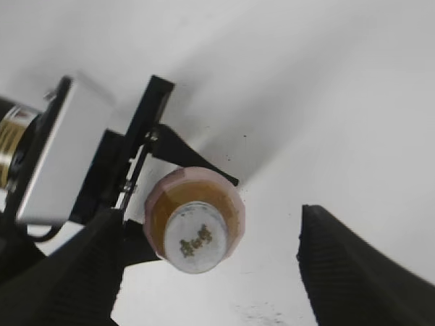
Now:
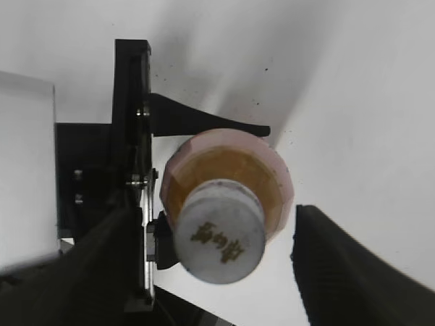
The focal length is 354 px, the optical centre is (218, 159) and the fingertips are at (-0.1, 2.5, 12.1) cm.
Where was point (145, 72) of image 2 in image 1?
[162, 105]
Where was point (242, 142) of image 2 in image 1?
[222, 183]
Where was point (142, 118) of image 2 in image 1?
[148, 140]
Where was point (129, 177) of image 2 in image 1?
[124, 181]
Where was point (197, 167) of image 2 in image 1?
[186, 190]
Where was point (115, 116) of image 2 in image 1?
[129, 131]
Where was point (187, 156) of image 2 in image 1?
[180, 180]
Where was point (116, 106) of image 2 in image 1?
[133, 124]
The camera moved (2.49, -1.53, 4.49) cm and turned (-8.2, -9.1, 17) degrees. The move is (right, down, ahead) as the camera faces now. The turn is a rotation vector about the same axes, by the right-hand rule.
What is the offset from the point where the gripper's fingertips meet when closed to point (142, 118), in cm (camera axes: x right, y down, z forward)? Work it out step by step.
In image 1: (148, 140)
Lens distortion: small
With the camera's turn undone = (148, 140) rotated by (8.2, 9.1, -17) degrees = (194, 103)
Parallax in x = 194 - 142 = 52 px
Pixels from centre = 194 - 218 = -24 px
Depth = (focal length × move right - pixels from centre × move ahead) / parallax = (354 × 2.49 - (-24) × 4.49) / 52 = (881.46 - (-107.76)) / 52 = 989.22 / 52 = 19.0 cm
Right of the camera = (x - centre x) × depth / focal length = (142 - 218) × 19.0 / 354 = -4.1 cm
Down from the camera = (y - centre y) × depth / focal length = (118 - 159) × 19.0 / 354 = -2.2 cm
Offset = (right, down, depth) - fingertips = (-4.1, -2.2, 19.0) - (-0.1, 2.5, 12.1) = (-4.0, -4.7, 6.9) cm
If I closed now, would that point be between the fingertips? no
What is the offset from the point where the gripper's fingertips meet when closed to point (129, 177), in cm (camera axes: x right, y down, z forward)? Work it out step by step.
In image 1: (124, 181)
Lens distortion: small
With the camera's turn undone = (124, 181) rotated by (8.2, 9.1, -17) degrees = (184, 149)
Parallax in x = 184 - 129 = 55 px
Pixels from centre = 184 - 218 = -34 px
Depth = (focal length × move right - pixels from centre × move ahead) / parallax = (354 × 2.49 - (-34) × 4.49) / 55 = (881.46 - (-152.66)) / 55 = 1034.12 / 55 = 18.8 cm
Right of the camera = (x - centre x) × depth / focal length = (129 - 218) × 18.8 / 354 = -4.7 cm
Down from the camera = (y - centre y) × depth / focal length = (177 - 159) × 18.8 / 354 = 1.0 cm
Offset = (right, down, depth) - fingertips = (-4.7, 1.0, 18.8) - (-0.1, 2.5, 12.1) = (-4.6, -1.5, 6.7) cm
If I closed now, would that point be between the fingertips? no
